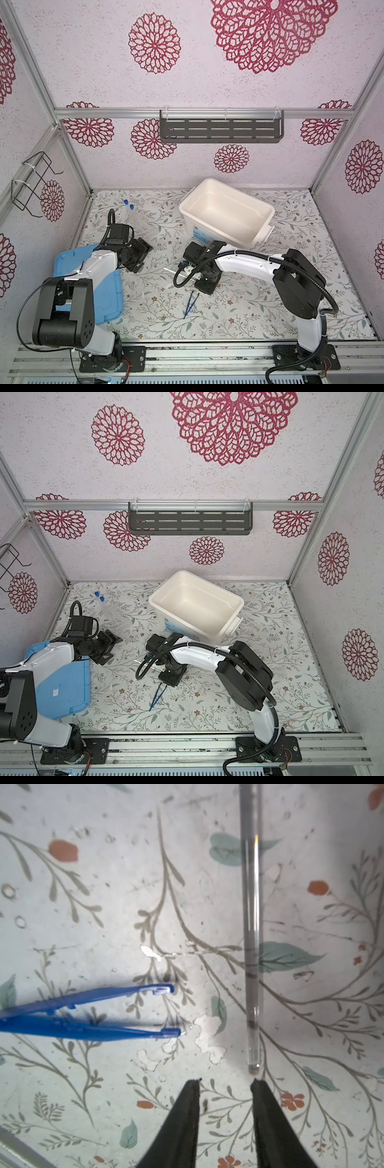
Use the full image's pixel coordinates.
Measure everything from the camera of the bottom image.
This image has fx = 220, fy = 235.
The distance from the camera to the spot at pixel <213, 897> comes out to 0.087 m.
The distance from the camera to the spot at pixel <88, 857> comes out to 0.090 m.
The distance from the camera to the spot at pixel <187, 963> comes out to 0.100 m.
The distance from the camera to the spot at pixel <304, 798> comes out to 0.068 m.
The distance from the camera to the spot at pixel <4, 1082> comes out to 0.152 m.
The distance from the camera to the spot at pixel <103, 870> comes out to 0.091 m.
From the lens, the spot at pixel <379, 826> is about 0.066 m away.
